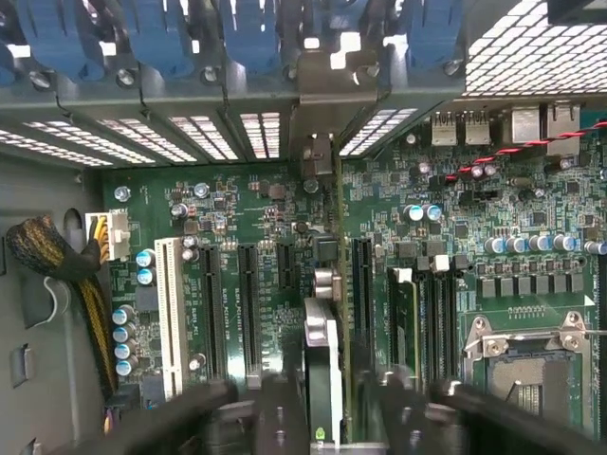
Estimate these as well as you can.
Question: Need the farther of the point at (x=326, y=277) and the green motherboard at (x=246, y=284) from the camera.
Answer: The green motherboard at (x=246, y=284)

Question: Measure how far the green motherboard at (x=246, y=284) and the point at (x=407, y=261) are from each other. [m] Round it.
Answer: 0.09 m

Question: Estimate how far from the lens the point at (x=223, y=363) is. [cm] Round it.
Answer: 20 cm

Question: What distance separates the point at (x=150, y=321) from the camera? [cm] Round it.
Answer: 20 cm

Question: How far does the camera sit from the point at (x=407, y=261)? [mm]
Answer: 204 mm

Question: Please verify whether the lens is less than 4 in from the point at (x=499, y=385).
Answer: Nope

